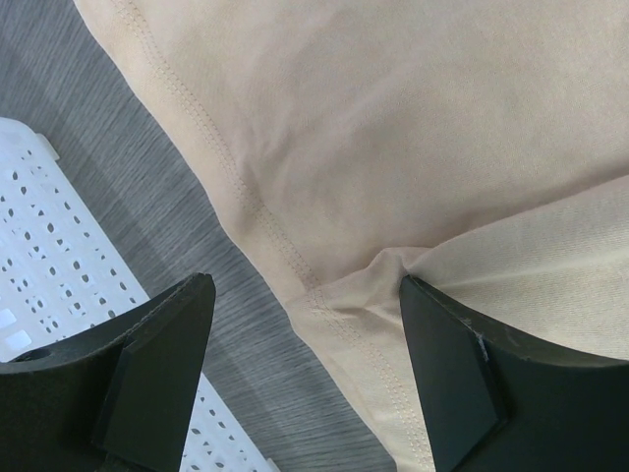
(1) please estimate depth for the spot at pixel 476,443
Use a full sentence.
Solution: The spot at pixel 476,443 has a depth from the camera of 8.2 cm.
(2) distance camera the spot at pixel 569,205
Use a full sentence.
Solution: In this image, the depth of the spot at pixel 569,205 is roughly 11.6 cm.
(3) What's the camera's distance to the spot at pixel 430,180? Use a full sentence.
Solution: In camera coordinates, the spot at pixel 430,180 has a depth of 13.5 cm.
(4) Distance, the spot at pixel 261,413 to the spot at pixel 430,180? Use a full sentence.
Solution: Measured point to point, the spot at pixel 261,413 and the spot at pixel 430,180 are 17.1 cm apart.
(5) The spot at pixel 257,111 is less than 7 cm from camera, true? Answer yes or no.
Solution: no
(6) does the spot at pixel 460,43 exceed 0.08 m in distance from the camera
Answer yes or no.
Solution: yes
